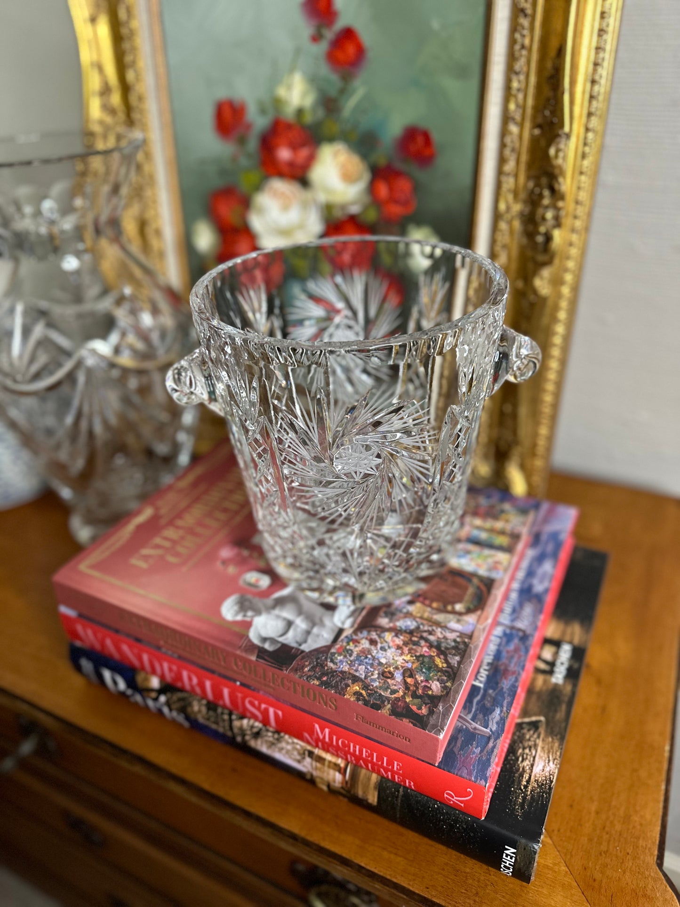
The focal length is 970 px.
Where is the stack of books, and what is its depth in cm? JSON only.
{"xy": [363, 675], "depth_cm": 55.1}
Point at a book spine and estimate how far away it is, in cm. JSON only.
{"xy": [389, 795], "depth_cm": 55.2}
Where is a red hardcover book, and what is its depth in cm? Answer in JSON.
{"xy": [356, 747], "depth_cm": 55.0}
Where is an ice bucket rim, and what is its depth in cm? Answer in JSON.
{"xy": [361, 343], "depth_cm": 48.1}
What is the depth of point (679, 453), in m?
0.784
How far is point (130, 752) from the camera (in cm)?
61.5
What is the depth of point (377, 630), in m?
0.581
